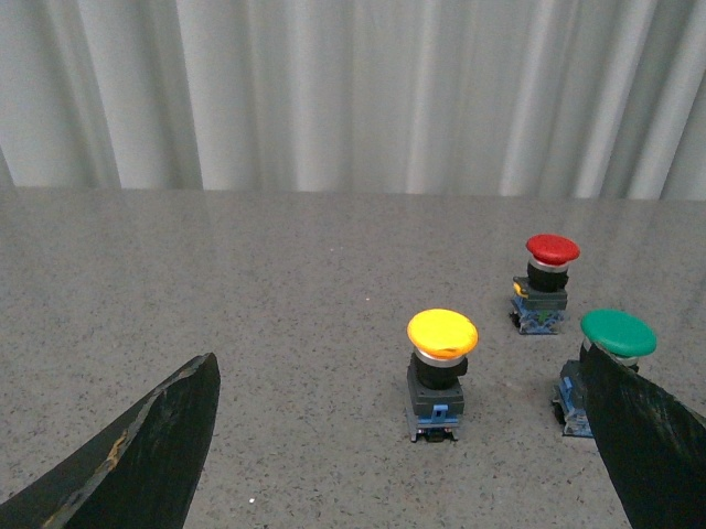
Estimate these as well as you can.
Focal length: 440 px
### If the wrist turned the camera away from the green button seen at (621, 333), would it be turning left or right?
Left

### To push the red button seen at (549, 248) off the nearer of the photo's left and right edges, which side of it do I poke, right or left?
Left

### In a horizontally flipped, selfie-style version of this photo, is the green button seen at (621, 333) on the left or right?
Left

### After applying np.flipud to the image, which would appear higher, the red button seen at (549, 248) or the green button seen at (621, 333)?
The green button

